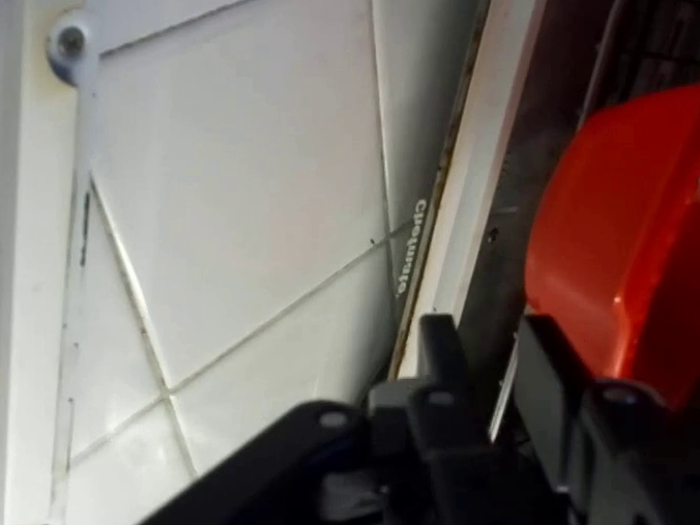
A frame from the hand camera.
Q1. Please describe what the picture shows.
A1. The picture shows a black gripper in front of a glossy white surface crossed by tile-like lines, with a pale frame and a smooth, rounded red object beside it.

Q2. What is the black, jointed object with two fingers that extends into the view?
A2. It is a gripper.

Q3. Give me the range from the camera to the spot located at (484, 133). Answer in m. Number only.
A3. 0.273

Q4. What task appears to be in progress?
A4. Reaching toward a red object

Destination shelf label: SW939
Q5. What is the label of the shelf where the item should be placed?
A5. The destination shelf label is SW939.

